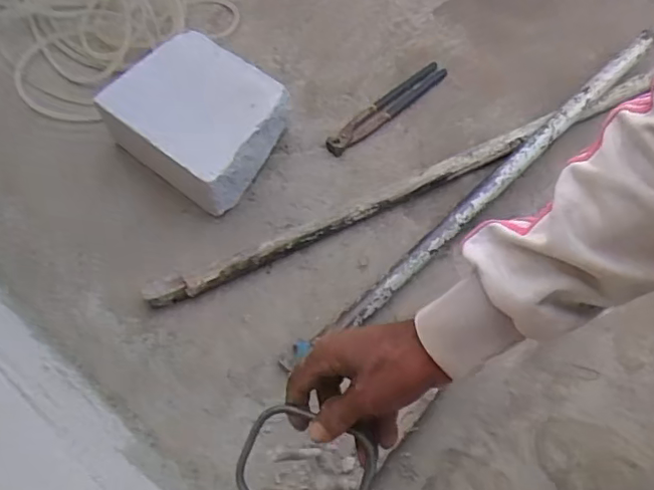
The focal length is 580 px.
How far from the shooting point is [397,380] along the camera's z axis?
1.313 ft

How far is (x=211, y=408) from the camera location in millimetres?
749

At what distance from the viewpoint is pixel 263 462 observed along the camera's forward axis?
0.715m

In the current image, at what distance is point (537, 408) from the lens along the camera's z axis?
773mm

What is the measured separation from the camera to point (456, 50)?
1014mm

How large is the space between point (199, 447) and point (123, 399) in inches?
4.49

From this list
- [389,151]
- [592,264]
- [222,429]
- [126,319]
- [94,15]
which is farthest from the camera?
[94,15]

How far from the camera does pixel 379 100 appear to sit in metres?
0.958

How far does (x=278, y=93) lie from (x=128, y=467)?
1.796 ft

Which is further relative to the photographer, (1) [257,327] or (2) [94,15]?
(2) [94,15]

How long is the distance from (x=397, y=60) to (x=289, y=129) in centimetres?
23.3

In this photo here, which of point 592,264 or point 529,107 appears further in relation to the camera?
point 529,107

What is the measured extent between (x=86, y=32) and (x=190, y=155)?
16.28 inches

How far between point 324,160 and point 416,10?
0.360 m

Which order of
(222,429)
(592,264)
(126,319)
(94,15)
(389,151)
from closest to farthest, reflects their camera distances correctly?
(592,264) < (222,429) < (126,319) < (389,151) < (94,15)

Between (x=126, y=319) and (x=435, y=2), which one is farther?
(x=435, y=2)

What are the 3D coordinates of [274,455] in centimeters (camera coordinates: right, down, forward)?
(-6.4, 25.9, 71.9)

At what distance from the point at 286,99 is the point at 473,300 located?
570mm

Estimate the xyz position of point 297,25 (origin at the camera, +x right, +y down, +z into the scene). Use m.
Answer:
(-0.052, -0.392, 1.042)

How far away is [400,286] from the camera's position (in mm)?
791

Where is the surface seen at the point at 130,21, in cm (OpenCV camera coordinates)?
(-33.2, -37.7, 98.5)

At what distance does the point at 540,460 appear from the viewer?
74.3 centimetres

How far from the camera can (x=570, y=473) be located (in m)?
0.732
